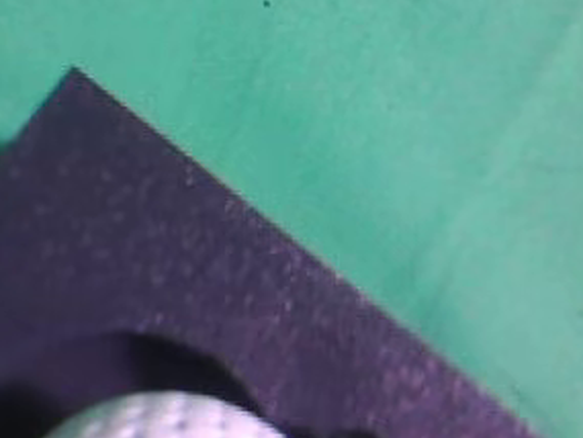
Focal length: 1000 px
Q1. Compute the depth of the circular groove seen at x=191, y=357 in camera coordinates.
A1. About 12.7 centimetres from the camera.

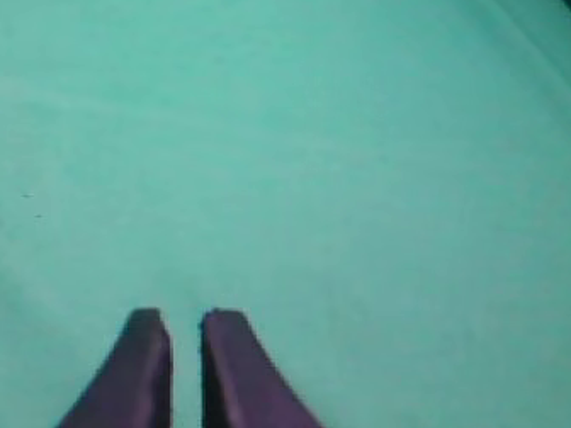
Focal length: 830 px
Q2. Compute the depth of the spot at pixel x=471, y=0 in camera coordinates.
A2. About 53.1 centimetres from the camera.

